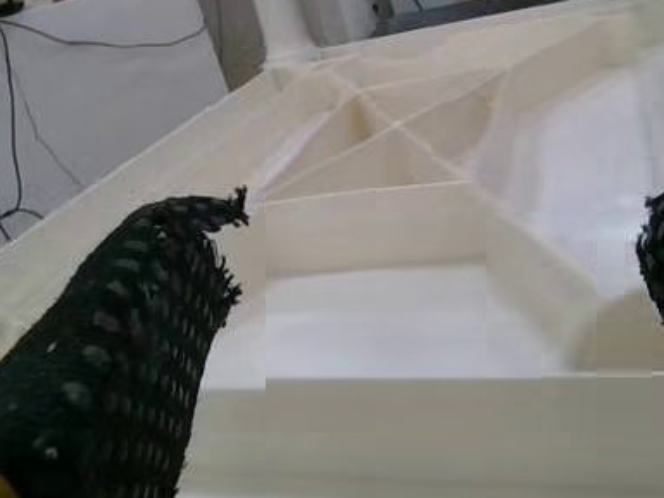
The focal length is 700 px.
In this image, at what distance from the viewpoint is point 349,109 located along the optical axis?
386mm

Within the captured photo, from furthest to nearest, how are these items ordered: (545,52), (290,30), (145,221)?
(290,30) > (545,52) > (145,221)

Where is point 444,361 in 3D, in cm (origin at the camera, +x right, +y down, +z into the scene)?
(3.2, 3.2, 20.4)

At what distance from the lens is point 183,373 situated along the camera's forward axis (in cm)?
8.5

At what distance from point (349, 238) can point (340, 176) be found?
5.1 cm

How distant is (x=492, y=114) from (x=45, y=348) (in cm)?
30.2

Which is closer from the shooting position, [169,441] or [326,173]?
[169,441]

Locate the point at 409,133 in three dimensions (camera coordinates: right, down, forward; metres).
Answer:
(0.035, -0.052, 0.311)

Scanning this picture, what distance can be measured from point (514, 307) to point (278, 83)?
36.8 cm

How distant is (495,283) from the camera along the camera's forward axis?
22.8cm

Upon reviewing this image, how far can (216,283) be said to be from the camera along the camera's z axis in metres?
0.100

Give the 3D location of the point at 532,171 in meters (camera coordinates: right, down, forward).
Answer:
(0.086, -0.033, 0.295)

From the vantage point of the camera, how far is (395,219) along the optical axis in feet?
0.803

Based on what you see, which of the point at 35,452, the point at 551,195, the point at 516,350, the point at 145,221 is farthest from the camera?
the point at 551,195

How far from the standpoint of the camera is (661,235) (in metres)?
0.093

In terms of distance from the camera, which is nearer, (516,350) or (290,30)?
(516,350)

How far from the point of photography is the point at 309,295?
257 mm

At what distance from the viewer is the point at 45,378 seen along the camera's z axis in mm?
65

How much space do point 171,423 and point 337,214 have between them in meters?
0.175

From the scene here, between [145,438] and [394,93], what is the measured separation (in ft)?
1.081

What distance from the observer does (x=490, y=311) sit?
0.717 feet

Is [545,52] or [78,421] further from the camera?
[545,52]
